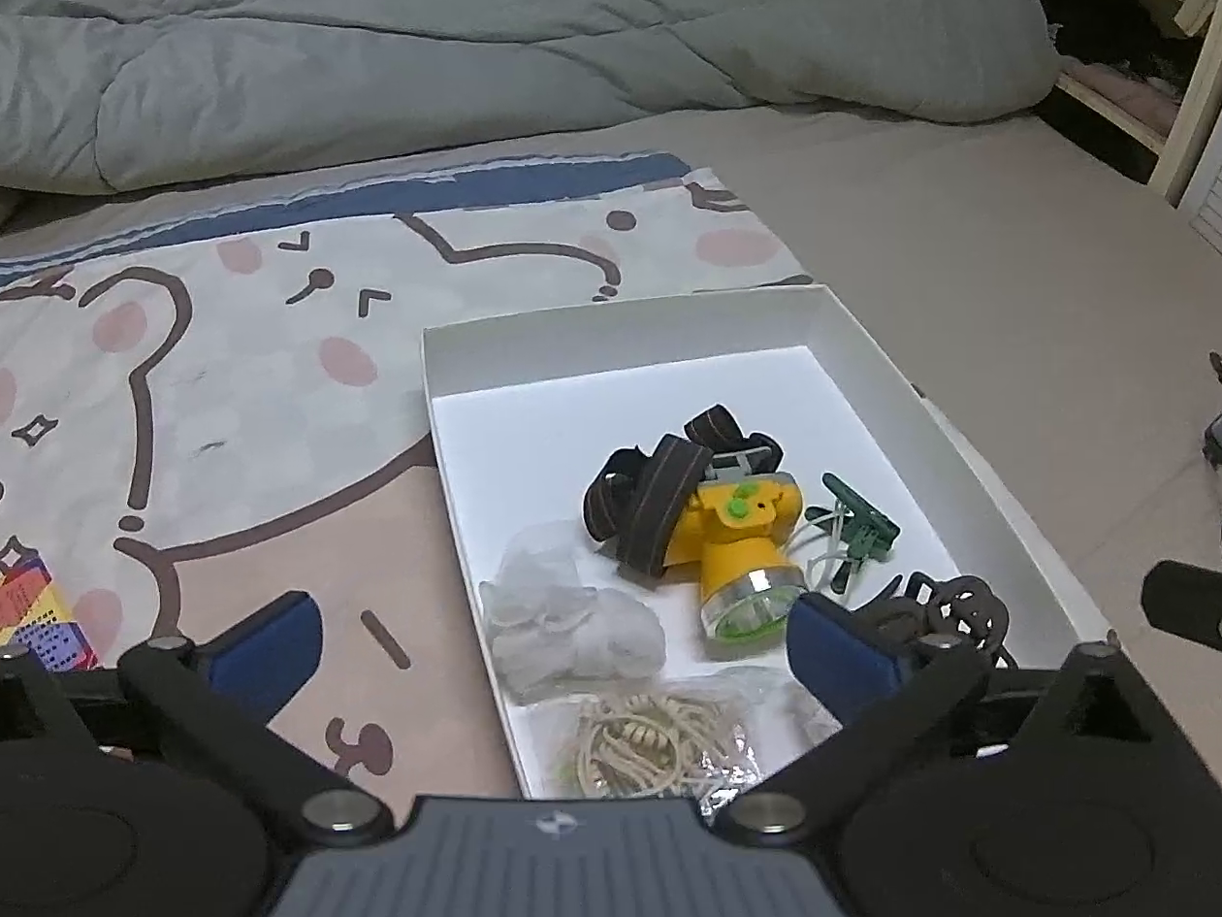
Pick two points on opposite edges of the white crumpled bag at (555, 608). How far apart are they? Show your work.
Physical size ~ 6.5 cm
Edge pixels: (484, 621), (631, 595)
Apparent size = sqrt((631 - 484)**2 + (621 - 595)**2) = 149 px
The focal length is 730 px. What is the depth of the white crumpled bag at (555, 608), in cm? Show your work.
Depth = focal length * physical size / apparent size = 730 * 6.5 / 149 = 31.8 cm
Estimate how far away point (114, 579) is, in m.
0.321
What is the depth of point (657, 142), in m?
0.725
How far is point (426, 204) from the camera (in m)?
0.566
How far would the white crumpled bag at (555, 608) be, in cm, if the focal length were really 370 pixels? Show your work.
Depth = focal length * physical size / apparent size = 370 * 6.5 / 149 = 16.1 cm
